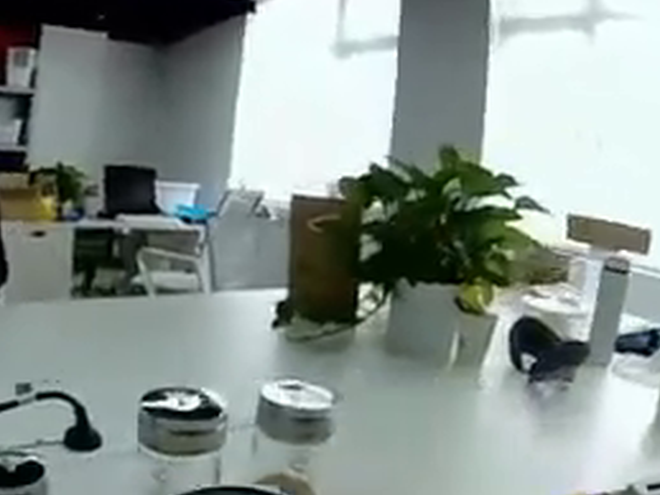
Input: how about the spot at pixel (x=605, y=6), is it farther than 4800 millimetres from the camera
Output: No.
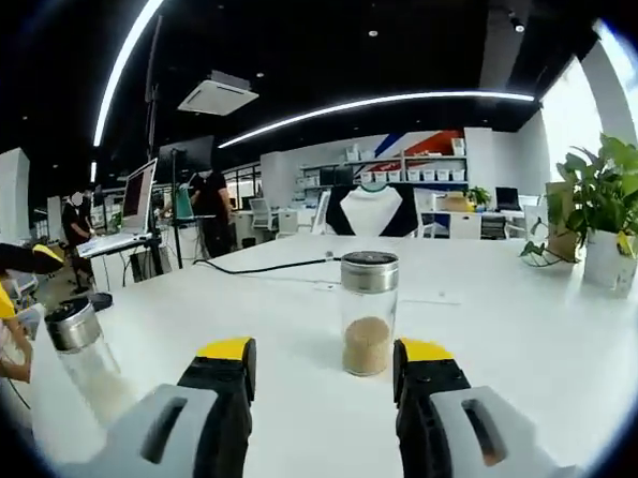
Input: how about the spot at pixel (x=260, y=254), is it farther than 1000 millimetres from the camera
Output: No.
